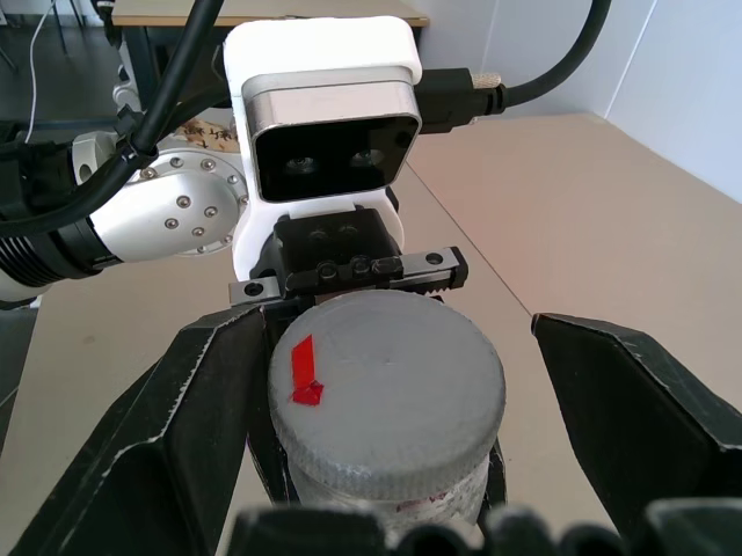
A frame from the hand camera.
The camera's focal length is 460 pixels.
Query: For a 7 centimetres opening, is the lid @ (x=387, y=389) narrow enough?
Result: yes
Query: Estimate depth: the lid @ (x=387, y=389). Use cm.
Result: 8.5 centimetres
